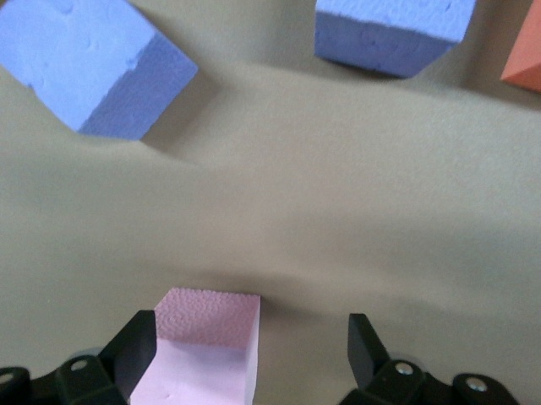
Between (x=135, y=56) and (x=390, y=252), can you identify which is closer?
(x=135, y=56)

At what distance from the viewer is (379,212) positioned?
0.198m

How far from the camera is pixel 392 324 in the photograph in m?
0.209

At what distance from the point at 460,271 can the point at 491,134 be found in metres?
0.083

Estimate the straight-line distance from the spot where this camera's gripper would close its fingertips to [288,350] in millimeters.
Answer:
66

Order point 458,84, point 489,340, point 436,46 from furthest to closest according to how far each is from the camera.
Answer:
point 489,340, point 458,84, point 436,46

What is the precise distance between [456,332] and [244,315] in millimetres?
136

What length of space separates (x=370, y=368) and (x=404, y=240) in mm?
101

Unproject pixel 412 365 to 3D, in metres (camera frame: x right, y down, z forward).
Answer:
(0.045, 0.052, 0.105)

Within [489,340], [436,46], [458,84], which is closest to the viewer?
[436,46]

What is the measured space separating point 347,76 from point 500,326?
18.1cm

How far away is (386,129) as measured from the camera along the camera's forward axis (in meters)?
0.191

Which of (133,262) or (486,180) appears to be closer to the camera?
(486,180)

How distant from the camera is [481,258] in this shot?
198 mm

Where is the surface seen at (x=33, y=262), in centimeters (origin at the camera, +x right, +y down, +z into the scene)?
(-16.3, 3.9, 22.1)

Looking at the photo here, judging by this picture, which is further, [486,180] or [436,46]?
[486,180]

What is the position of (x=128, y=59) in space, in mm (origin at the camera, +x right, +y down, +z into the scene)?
(-61, -63, 138)

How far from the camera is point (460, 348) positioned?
20.8 cm

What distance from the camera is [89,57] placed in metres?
0.140

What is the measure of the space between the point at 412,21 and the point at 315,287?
15.1 centimetres

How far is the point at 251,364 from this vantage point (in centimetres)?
16.8

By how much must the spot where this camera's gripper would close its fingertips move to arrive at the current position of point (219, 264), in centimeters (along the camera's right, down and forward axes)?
(-2.4, -2.5, 4.7)

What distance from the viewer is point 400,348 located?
0.211 meters

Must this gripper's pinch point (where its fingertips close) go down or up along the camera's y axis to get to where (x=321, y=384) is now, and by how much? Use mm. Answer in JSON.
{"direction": "down", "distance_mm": 58}

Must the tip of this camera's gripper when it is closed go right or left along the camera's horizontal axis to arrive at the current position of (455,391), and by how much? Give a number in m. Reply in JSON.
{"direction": "right", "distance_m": 0.065}

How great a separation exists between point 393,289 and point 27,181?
0.808 feet

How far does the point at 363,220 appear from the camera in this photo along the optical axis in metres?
0.200
